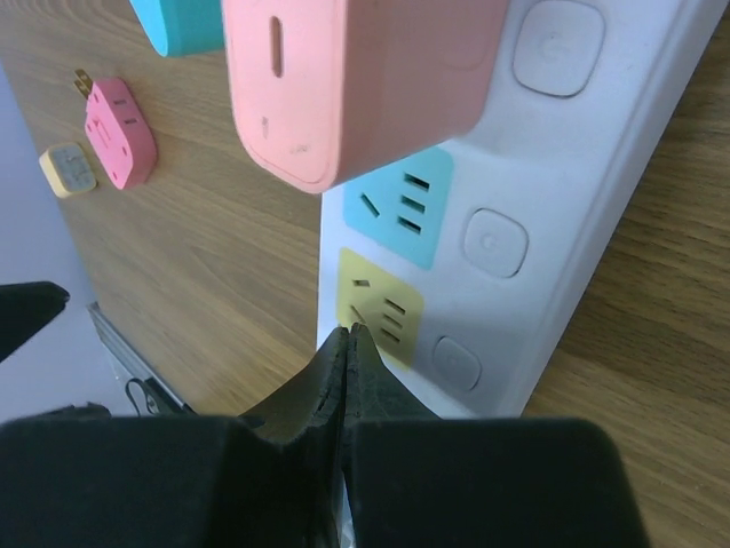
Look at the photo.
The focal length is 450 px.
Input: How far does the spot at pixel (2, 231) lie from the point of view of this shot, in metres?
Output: About 0.575 metres.
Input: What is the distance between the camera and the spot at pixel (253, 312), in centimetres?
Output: About 28.5 centimetres.
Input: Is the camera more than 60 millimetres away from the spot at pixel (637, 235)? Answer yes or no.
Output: Yes.
